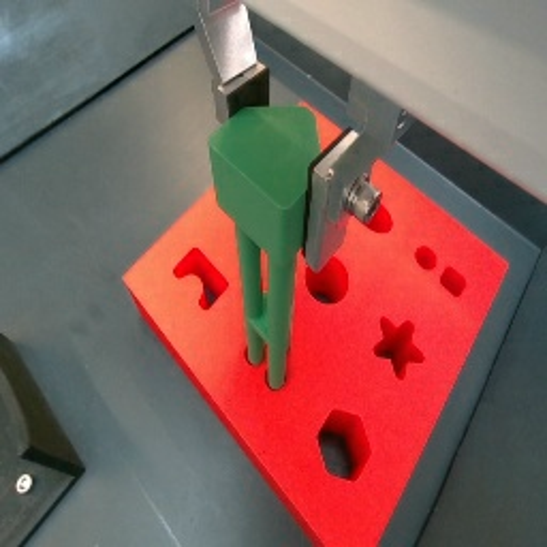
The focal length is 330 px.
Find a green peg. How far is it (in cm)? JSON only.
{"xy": [261, 159], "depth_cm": 13.1}
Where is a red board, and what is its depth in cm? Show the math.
Location: (374, 368)
Opposite edges: (231, 428), (445, 213)
Size in pixels = √((445 - 231)² + (428 - 213)²) = 303 px
Real size ≈ 23.3 cm
Depth = focal length · real size / size in pixels = 330 · 23.3 / 303 = 25.4 cm
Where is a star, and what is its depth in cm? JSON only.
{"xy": [396, 345], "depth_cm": 27.8}
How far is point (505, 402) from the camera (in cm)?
26.7
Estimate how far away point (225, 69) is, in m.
0.136
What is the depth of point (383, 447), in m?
0.222
